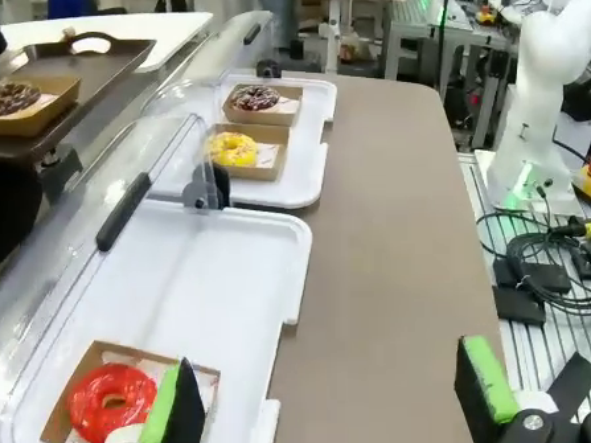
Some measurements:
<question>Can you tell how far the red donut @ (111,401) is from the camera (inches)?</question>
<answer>Around 15.9 inches</answer>
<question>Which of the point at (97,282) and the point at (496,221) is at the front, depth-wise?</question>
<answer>The point at (97,282)</answer>
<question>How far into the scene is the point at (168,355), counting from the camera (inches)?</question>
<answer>Around 18.1 inches</answer>
